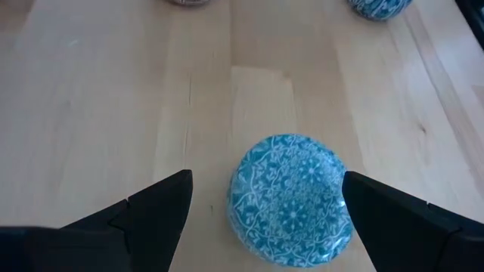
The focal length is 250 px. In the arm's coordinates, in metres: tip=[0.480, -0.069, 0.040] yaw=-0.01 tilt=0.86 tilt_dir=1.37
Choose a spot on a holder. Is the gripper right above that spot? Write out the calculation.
Holder: at (291, 200)
Spot straight below the gripper: (259, 189)
Gap right in the picture ≈ 0.016 m
Gap up in the picture ≈ -0.006 m
Picture right, in the arm's axes = (cos(yaw), sin(yaw)) = (cos(-0.01), sin(-0.01)) = (1.000, -0.010)
Picture up, in the arm's axes = (-sin(yaw), cos(yaw)) = (0.010, 1.000)
Move = gap right · picture right + gap up · picture up = 0.016 · (1.000, -0.010) + (-0.006) · (0.010, 1.000) = (0.016, -0.006) m
New position = tip + move = (0.480, -0.069) + (0.016, -0.006) = (0.496, -0.075) m
Length of the move = √(0.016² + (-0.006)²) = 0.017 m
Lined up (within 0.02 m)? 0.017 < 0.02, so yes
